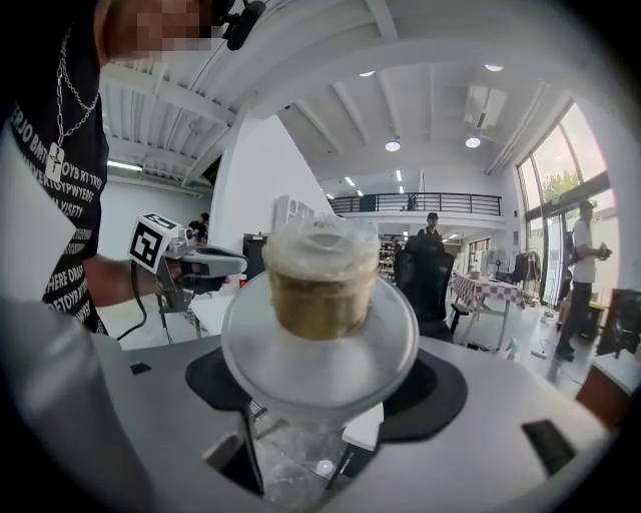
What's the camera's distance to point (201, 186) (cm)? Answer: 323.9 centimetres.
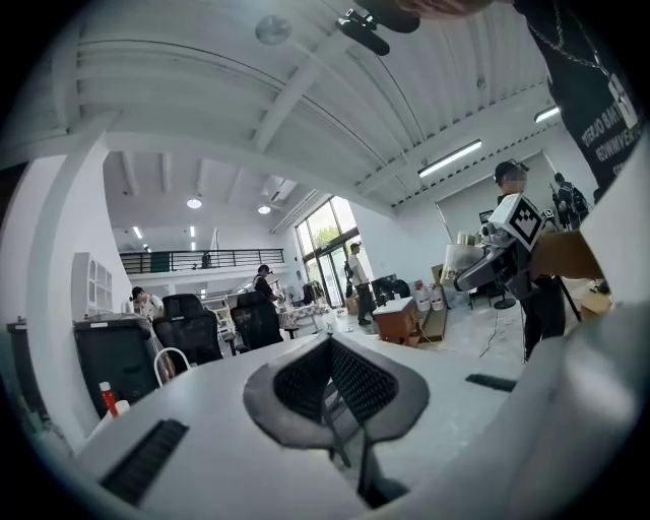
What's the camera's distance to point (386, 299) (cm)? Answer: 390.9 centimetres.
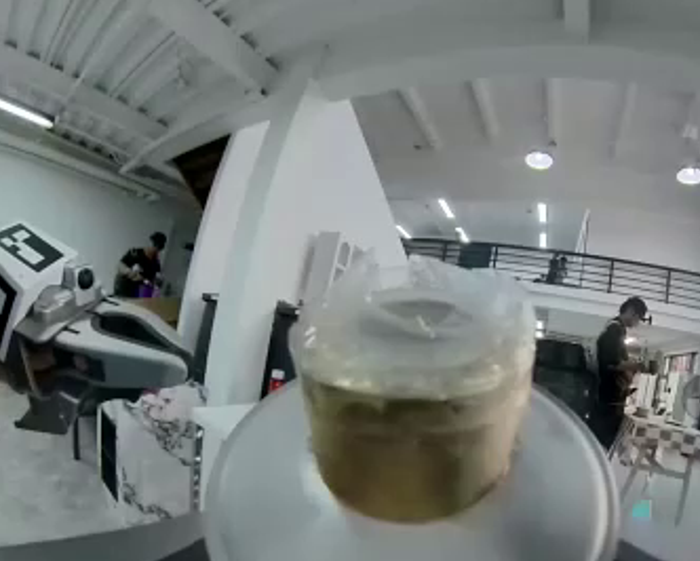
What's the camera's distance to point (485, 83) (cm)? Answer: 537.4 centimetres.
